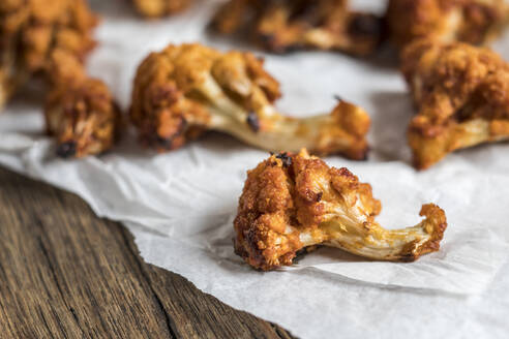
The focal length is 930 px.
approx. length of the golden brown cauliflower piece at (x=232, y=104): 6.2 cm
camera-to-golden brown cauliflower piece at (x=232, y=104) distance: 24.6 cm
